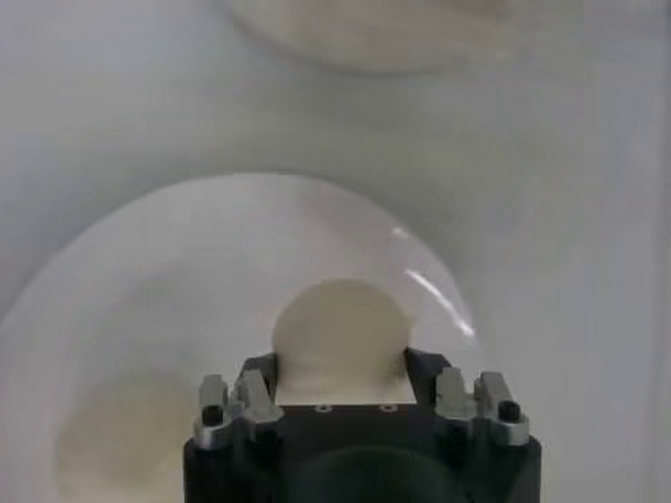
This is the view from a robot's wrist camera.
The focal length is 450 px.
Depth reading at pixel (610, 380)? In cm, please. Its depth is about 37.6 cm.
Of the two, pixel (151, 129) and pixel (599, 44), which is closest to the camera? Pixel (151, 129), it seems.
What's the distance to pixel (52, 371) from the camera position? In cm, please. The depth is 23.9 cm.
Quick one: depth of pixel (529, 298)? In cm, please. Roughly 35.1 cm from the viewpoint.
